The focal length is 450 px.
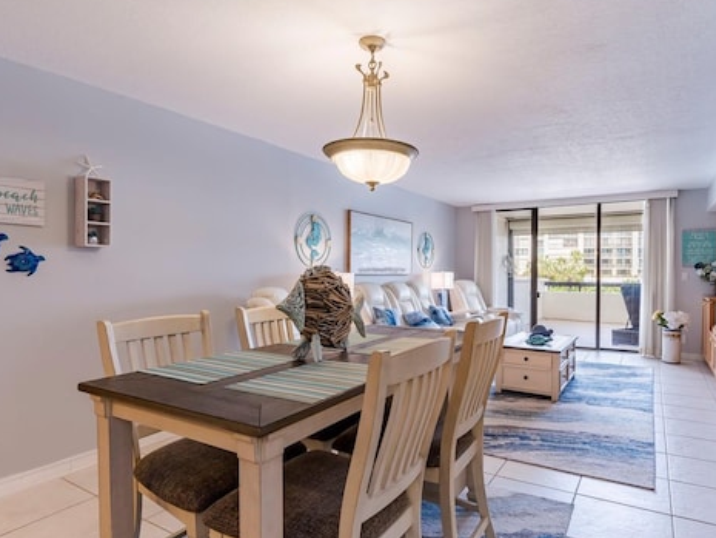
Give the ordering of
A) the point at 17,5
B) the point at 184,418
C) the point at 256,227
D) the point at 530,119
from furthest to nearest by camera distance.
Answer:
the point at 256,227 → the point at 530,119 → the point at 17,5 → the point at 184,418

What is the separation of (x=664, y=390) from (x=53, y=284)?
5092 millimetres

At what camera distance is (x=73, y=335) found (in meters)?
2.78

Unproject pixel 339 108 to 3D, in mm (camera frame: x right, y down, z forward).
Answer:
(-115, -1095, 3151)

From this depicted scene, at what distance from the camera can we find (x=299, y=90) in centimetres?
285

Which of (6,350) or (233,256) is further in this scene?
(233,256)

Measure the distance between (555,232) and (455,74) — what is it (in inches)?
201

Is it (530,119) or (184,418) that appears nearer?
(184,418)

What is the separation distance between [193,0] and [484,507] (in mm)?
2397

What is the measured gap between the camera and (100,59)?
2.52m

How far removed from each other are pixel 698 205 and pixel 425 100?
4896 millimetres

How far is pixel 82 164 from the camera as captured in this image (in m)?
2.82

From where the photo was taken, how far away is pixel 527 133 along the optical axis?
3534 millimetres

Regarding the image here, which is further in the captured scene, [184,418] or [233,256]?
[233,256]

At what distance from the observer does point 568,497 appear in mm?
2310

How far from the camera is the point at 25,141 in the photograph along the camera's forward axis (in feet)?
8.56

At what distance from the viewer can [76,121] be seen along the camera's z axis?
2.81m

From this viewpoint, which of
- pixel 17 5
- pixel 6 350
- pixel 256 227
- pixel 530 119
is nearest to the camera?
pixel 17 5

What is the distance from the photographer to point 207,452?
5.16ft

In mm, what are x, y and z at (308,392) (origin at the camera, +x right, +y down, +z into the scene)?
(-141, 364, 1341)

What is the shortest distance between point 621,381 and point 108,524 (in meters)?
4.72

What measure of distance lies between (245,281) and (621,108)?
10.1ft

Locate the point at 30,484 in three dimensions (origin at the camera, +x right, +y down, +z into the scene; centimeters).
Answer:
(-180, 119, 259)
